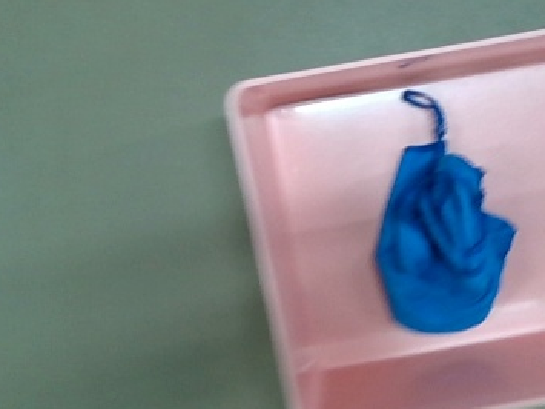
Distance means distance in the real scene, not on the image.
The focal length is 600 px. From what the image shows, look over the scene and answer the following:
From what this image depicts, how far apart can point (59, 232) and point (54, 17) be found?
162mm

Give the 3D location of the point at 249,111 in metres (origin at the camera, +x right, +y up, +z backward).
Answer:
(-0.014, 0.062, -0.409)

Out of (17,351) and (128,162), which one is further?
(17,351)

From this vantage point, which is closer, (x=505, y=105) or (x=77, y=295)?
(x=505, y=105)

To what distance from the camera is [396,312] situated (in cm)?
46.1

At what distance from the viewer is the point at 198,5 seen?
1.488ft

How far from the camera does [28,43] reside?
1.549 feet

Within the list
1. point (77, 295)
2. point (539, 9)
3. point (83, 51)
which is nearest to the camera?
point (539, 9)

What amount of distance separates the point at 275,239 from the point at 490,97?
0.196 meters

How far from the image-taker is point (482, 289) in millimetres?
430

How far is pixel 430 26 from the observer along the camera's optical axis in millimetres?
436

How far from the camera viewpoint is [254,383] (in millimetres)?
495

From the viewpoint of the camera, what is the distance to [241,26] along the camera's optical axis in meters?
0.452

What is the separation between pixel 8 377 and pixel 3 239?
117 millimetres

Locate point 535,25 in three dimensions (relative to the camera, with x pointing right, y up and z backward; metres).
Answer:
(0.197, 0.135, -0.427)

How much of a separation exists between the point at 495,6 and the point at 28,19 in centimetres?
34.6

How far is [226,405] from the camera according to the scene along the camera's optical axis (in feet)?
1.640

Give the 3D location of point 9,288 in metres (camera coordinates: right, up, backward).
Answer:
(-0.207, -0.067, -0.504)

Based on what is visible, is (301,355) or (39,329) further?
(39,329)

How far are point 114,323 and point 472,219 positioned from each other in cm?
29.6

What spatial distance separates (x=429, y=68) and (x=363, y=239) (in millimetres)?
143

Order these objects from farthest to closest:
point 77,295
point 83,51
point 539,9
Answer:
point 77,295 → point 83,51 → point 539,9

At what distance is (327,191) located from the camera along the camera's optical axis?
1.526 feet
